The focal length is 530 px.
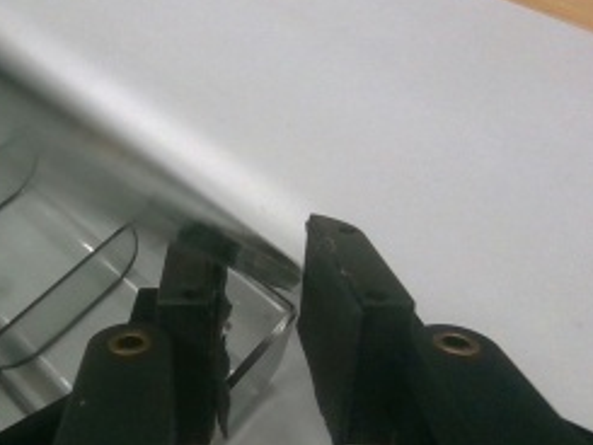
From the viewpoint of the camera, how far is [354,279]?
8.4 centimetres

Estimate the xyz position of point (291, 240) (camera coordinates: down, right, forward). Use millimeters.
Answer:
(7, -2, 192)

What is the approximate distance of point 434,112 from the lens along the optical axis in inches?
9.26

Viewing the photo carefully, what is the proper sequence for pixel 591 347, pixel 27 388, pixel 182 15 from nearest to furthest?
pixel 27 388 → pixel 591 347 → pixel 182 15

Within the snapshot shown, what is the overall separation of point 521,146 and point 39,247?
0.630 ft

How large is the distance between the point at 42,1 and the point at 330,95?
0.16m

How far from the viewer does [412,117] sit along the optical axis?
23.2cm

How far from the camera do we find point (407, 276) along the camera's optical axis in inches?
7.43

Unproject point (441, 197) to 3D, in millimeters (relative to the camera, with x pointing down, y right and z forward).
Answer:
(-9, 53, 210)

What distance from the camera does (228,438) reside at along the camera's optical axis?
151 mm

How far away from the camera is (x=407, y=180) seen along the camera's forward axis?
0.21m

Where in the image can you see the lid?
(248,262)

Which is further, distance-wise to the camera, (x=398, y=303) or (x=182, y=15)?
(x=182, y=15)

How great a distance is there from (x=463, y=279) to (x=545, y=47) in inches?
5.41

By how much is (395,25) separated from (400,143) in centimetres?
7.7

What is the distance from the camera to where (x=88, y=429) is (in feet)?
0.17

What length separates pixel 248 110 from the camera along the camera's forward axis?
0.743ft

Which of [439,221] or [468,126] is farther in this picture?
[468,126]
